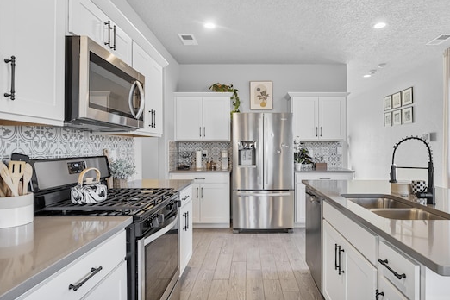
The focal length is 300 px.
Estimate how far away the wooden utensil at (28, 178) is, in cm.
138.3
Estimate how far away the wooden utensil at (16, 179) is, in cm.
134.4
